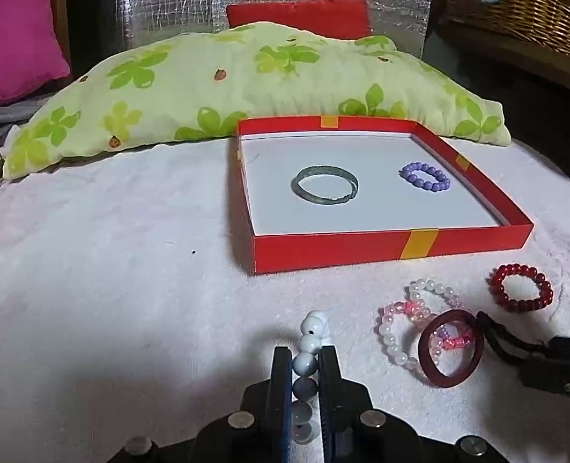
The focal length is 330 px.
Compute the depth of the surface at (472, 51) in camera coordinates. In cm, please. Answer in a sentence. From the viewpoint of this photo, the surface at (472, 51) is 77.3 centimetres away.
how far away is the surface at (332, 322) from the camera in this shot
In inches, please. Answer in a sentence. The camera is separated from the surface at (332, 322) by 8.0 inches.
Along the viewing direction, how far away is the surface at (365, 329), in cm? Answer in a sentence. Looking through the camera, the surface at (365, 329) is about 19.7 centimetres away.
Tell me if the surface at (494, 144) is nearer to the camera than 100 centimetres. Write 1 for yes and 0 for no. 1
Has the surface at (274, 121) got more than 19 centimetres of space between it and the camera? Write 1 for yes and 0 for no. 1
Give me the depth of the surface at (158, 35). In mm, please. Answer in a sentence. The surface at (158, 35) appears at a camera distance of 851 millimetres.
